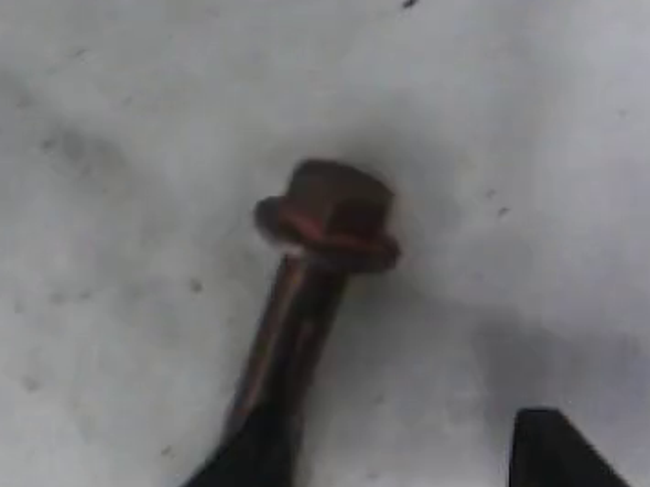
Pixel [143, 467] sits 14.6 cm from the camera.
The estimated distance from pixel [149, 486] to pixel [264, 158] is 5.6 cm.
Seen from the camera, pixel [264, 158] lies at a depth of 13.2 cm.
Relative to the camera, pixel [193, 348] sits at a depth of 14.0 cm.
The direct distance between pixel [610, 37] and pixel [616, 194] works out to 2.2 cm.
Of pixel [149, 486] and pixel [610, 37], the one sitting further away is pixel [149, 486].
From the lens, pixel [616, 194] is about 12.6 cm away.
